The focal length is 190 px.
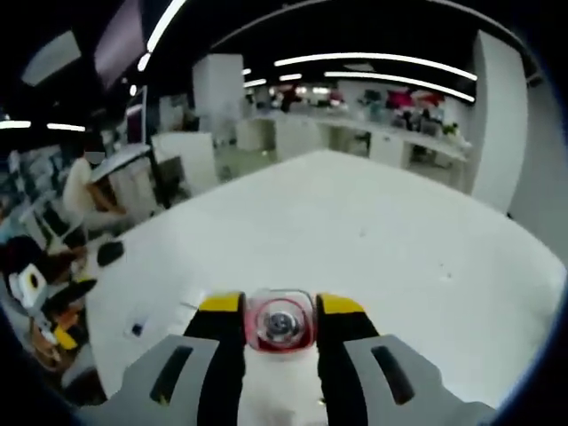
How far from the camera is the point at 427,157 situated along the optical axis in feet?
8.50

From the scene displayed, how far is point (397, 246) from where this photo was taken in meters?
0.35

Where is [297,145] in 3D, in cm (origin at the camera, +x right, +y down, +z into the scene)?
(22.3, -97.5, 263.9)

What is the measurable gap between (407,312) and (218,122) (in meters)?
3.97

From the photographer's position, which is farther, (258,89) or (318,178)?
(258,89)

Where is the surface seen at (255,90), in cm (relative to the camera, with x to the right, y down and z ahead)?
(-70.6, -314.2, 411.5)

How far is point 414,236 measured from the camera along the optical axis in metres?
0.37

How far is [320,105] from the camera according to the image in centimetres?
410.1

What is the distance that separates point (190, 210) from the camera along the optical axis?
511 millimetres

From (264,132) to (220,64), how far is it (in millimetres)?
1870

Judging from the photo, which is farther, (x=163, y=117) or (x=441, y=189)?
(x=163, y=117)

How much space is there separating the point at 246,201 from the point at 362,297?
1.319 feet

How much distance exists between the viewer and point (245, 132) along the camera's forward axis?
3209 millimetres

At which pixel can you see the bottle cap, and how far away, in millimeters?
(281, 319), 91 millimeters

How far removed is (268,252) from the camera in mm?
365

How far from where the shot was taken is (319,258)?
1.127 feet

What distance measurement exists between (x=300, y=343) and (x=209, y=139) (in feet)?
7.03

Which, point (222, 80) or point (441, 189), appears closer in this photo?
point (441, 189)
